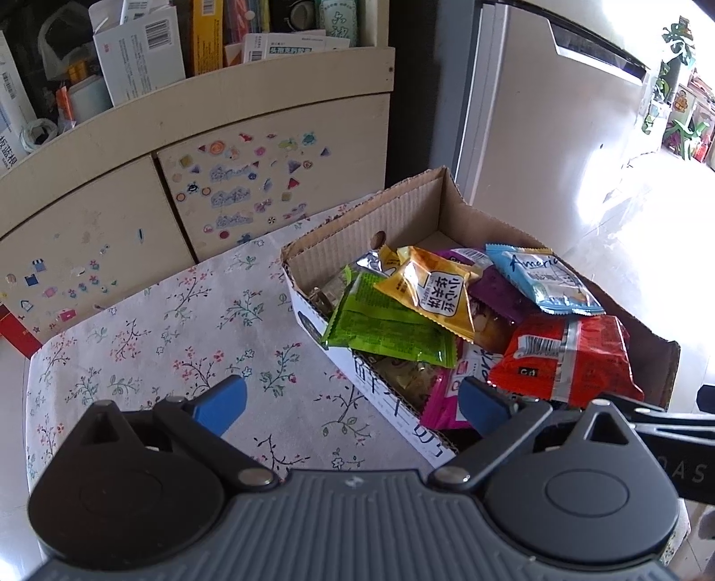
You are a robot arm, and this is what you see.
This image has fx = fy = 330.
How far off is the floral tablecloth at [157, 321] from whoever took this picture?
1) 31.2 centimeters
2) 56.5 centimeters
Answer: 1
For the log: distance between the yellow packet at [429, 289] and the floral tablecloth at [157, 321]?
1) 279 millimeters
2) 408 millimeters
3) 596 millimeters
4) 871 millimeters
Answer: 1
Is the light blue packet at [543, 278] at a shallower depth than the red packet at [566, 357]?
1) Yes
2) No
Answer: 2
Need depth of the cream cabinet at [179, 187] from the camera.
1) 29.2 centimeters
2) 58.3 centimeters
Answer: 1
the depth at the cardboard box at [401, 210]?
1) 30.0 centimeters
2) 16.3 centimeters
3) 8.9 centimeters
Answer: 1
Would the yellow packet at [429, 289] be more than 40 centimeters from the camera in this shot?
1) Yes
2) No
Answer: 2
